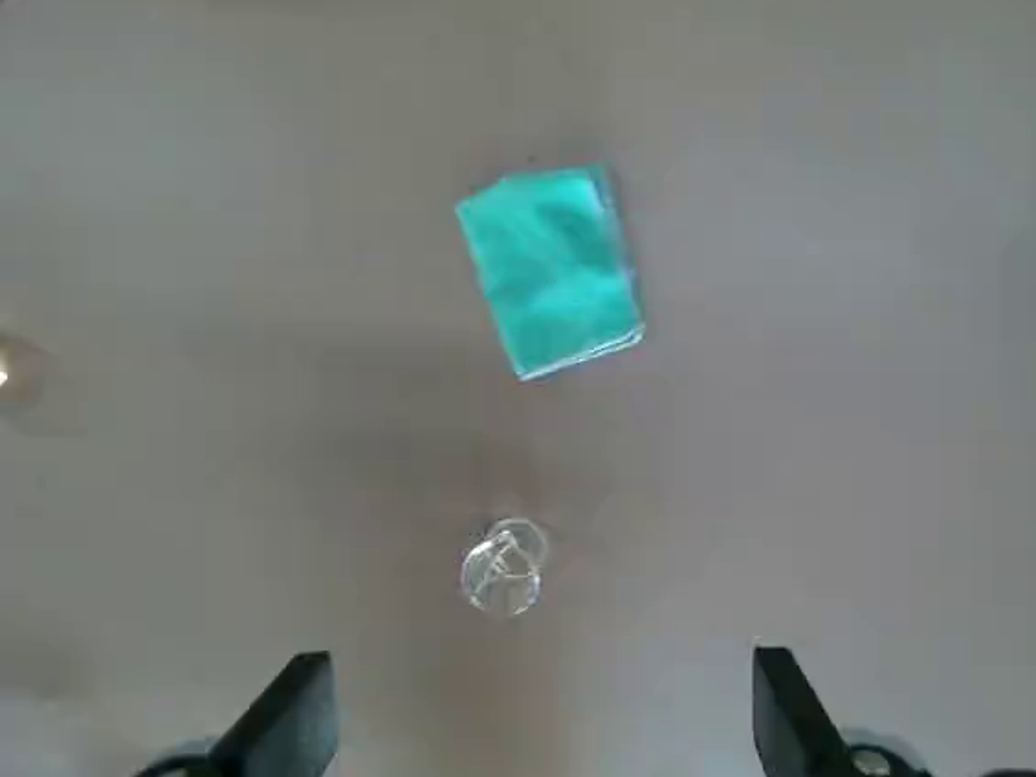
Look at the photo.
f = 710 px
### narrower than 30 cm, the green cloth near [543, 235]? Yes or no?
yes

